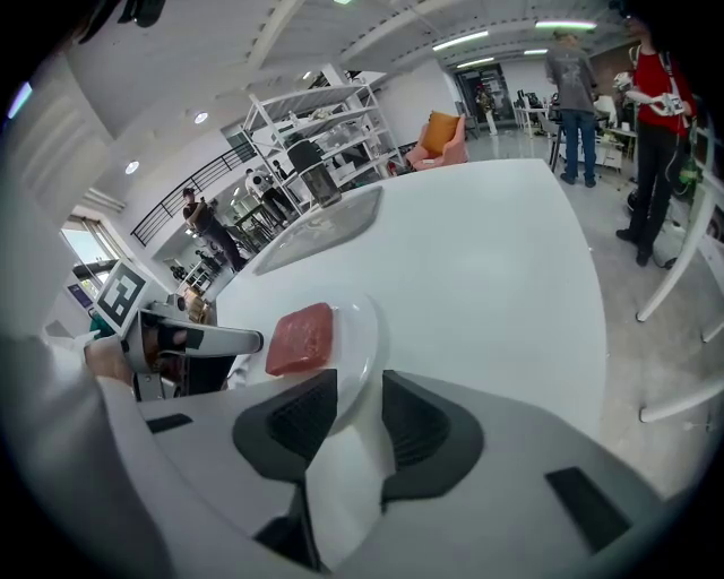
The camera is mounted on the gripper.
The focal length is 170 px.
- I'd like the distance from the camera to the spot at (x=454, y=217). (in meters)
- 0.194 m
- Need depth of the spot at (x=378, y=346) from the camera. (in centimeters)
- 12.7 cm
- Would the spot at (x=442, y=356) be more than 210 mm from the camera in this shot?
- No
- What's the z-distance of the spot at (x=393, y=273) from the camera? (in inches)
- 6.9 in
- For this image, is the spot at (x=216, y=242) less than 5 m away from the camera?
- Yes
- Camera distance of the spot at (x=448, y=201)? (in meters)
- 0.228 m
